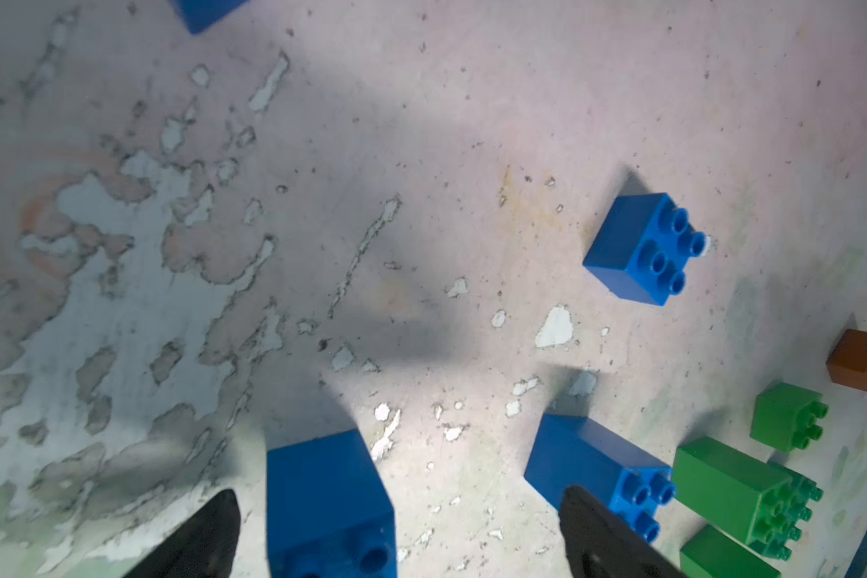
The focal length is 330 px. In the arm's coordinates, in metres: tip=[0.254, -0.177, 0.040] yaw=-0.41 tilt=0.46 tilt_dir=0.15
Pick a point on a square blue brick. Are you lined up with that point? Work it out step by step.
Square blue brick: at (328, 504)
Spot straight below the gripper: (371, 437)
Error right in the picture ≈ -0.021 m
Error up in the picture ≈ 0.003 m
Picture right, in the arm's axes = (cos(yaw), sin(yaw)) = (cos(-0.41), sin(-0.41)) = (0.917, -0.399)
Picture up, in the arm's axes = (-sin(yaw), cos(yaw)) = (0.399, 0.917)
Move = error right * picture right + error up * picture up = -0.021 * (0.917, -0.399) + 0.003 * (0.399, 0.917) = (-0.018, 0.011) m
Target = tip + move = (0.254, -0.177) + (-0.018, 0.011) = (0.236, -0.166) m
Length of the move = sqrt((-0.018)^2 + 0.011^2) = 0.021 m
Lined up (within 0.02 m)? 0.021 >= 0.02, so no
